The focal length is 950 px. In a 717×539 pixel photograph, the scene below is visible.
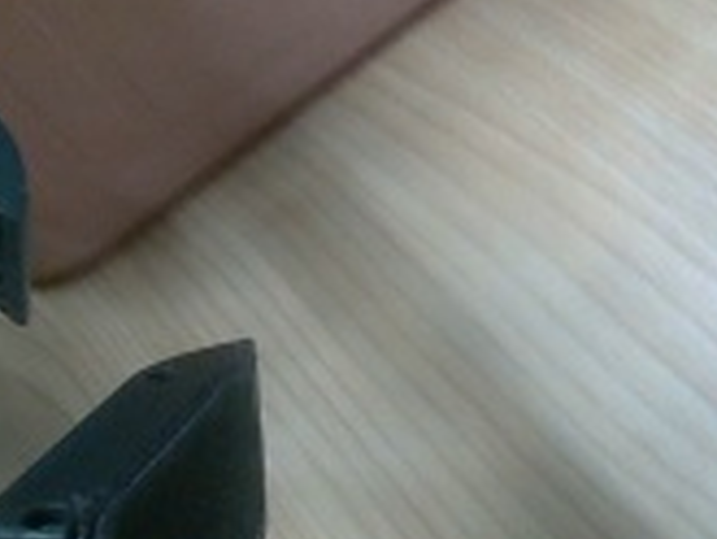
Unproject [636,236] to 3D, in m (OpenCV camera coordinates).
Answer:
(0.054, -0.006, 0.179)

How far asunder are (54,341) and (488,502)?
0.118m

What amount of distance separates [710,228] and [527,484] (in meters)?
0.060

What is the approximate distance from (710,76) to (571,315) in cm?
6.4

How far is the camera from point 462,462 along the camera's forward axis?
0.166 meters

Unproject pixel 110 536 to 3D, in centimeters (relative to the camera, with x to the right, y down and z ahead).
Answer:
(-1.6, 1.8, 6.6)

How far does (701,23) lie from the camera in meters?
0.205

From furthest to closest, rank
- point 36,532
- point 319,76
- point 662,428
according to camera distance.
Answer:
point 319,76, point 662,428, point 36,532

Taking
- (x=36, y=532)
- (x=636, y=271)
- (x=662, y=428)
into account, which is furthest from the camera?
(x=636, y=271)

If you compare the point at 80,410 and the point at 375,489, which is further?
the point at 80,410

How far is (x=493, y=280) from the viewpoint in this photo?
0.187 metres

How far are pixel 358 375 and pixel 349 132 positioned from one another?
6.9 centimetres

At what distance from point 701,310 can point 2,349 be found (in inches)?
6.36

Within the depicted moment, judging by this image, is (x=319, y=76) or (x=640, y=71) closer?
(x=640, y=71)

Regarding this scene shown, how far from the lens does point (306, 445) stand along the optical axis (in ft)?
0.603

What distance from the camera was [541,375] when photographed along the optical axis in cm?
17.0

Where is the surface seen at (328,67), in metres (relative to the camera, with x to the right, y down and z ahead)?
(-0.006, -0.048, 0.239)

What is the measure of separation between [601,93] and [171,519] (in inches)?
6.22

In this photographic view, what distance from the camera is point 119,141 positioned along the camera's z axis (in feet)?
0.725

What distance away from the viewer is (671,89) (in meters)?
0.197

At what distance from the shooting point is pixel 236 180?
23.9 centimetres

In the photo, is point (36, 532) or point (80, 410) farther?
point (80, 410)

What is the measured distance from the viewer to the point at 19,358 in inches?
9.16
